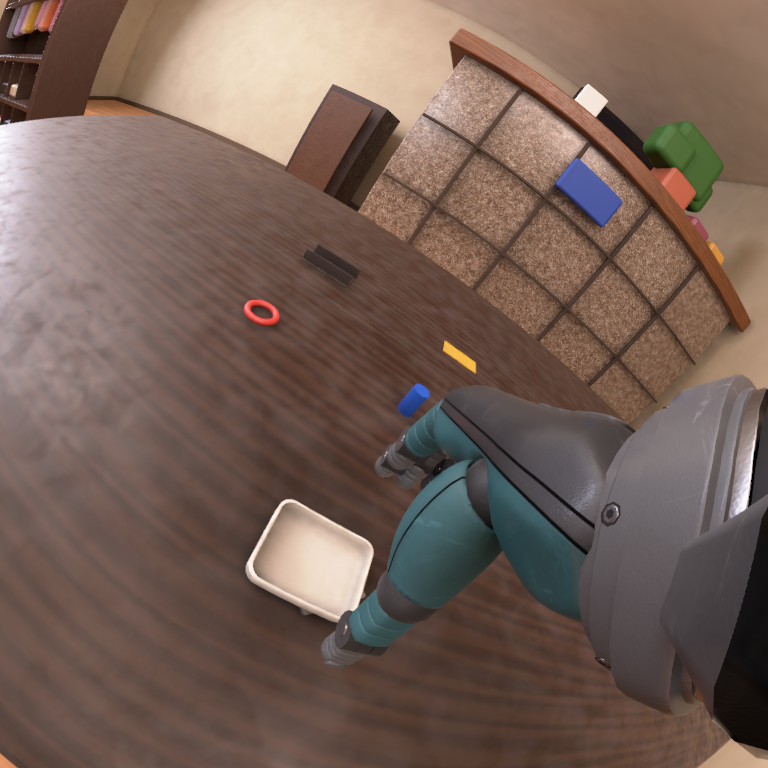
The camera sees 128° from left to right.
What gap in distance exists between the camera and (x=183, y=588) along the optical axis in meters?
0.16

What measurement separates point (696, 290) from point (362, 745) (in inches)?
99.35

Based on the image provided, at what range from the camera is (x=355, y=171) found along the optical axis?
10.819 feet

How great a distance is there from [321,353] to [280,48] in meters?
5.52

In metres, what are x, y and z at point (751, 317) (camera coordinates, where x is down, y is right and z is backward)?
(-0.456, 2.521, -1.352)

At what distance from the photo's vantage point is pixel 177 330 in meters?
0.29

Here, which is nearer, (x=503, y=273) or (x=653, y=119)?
(x=503, y=273)

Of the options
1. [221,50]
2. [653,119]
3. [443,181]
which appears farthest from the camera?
[221,50]

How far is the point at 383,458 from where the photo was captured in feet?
0.65

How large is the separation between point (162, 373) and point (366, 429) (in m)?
0.20

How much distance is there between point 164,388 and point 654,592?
0.30 metres

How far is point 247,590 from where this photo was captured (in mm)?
178

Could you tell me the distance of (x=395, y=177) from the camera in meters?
1.65

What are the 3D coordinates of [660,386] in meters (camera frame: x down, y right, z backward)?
(0.017, 1.931, -1.863)

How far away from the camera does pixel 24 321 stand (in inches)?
7.14

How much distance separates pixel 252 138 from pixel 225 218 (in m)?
4.98

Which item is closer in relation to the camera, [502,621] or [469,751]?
[469,751]

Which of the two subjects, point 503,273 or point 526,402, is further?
point 503,273

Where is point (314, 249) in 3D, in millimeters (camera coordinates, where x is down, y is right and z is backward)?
(-244, -126, -583)

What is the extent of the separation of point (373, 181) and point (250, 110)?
225.5 cm

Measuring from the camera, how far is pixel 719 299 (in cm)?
143.3

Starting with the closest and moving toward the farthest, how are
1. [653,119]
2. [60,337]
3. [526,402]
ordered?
[526,402] → [60,337] → [653,119]

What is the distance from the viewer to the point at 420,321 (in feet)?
1.98
